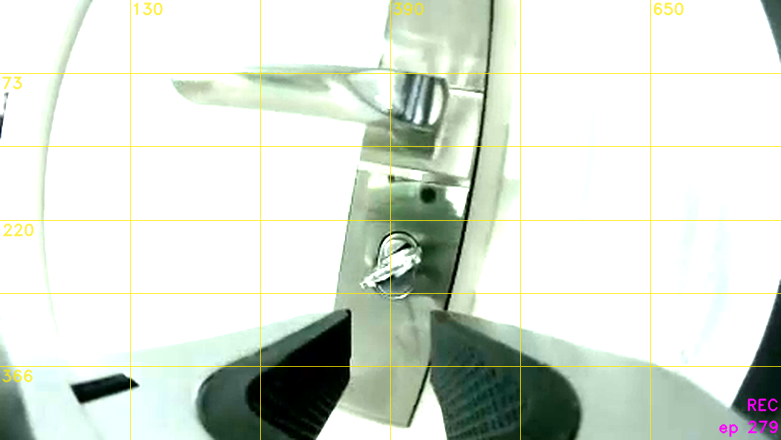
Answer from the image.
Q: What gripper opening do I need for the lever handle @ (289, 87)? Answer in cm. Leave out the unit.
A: 2.1
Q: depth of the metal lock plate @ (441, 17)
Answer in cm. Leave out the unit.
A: 13.9
